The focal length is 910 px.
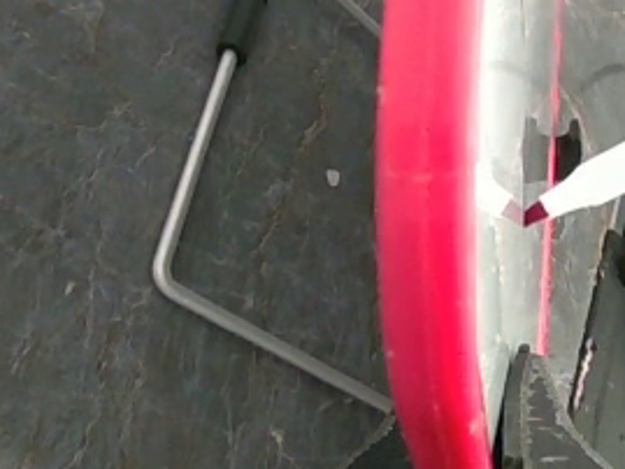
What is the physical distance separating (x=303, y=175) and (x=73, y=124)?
0.083m

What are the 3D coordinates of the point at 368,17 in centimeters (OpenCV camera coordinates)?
(2.4, -8.8, 37.4)

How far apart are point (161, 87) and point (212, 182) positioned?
32mm

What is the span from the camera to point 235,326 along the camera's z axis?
27.8cm

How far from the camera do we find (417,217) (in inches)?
2.47

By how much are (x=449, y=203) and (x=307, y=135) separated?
26.9cm

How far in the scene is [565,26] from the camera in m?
0.514

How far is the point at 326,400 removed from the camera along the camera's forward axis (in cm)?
29.3

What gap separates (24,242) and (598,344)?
274 millimetres

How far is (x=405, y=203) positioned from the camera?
0.063 metres

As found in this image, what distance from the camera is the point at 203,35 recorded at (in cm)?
31.0

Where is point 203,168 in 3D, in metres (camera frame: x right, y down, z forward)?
(-0.032, -0.020, 0.291)

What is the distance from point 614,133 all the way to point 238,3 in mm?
280

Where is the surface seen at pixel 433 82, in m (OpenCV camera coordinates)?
(0.008, -0.010, 0.060)

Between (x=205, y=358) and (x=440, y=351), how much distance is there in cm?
20.1

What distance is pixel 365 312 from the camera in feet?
1.047

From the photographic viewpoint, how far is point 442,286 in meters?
0.068

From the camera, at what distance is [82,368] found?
24.2cm
